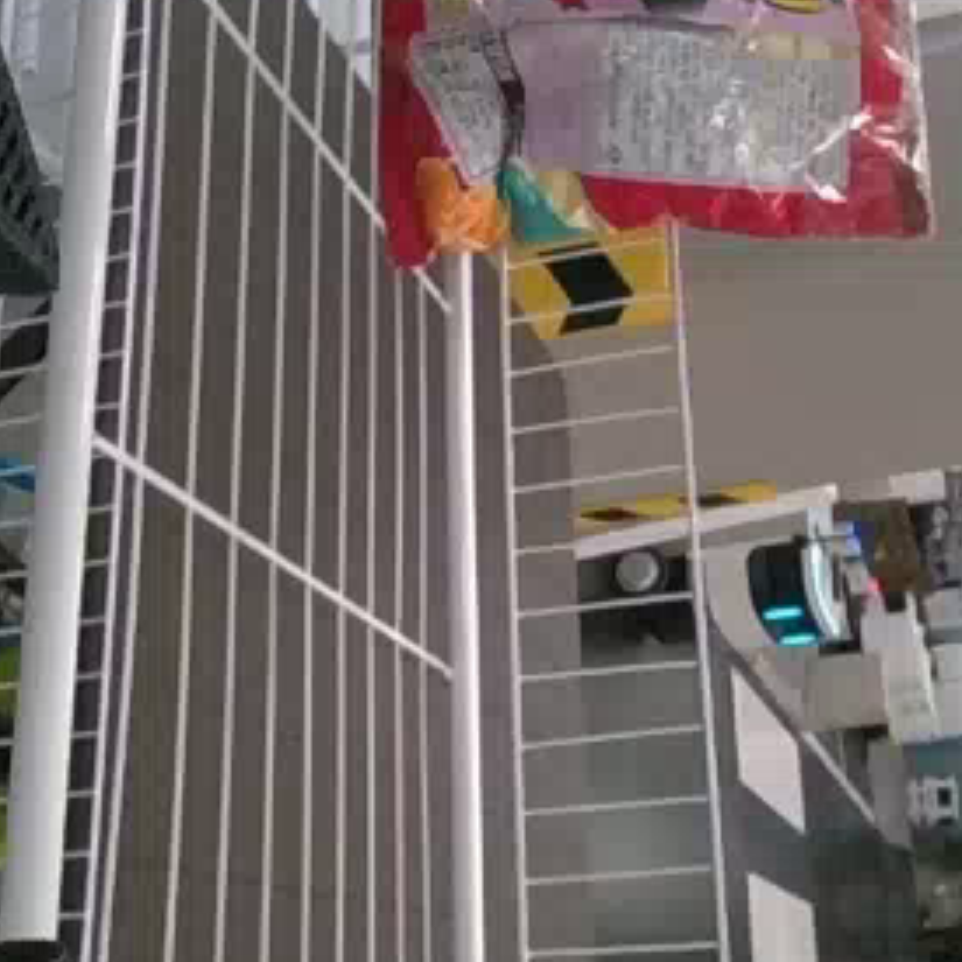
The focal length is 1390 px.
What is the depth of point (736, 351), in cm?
194.9
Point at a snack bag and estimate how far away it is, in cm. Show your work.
Position in the image: (554, 110)
Endpoints: (381, 78), (915, 40)
Size in the image = √((915 − 381)² + (78 − 40)²) = 535 px
Physical size ≈ 21.1 cm
Depth = focal length × physical size / size in the image = 1390 × 21.1 / 535 = 54.8 cm
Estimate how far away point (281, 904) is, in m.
0.40
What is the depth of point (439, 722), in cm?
53.7
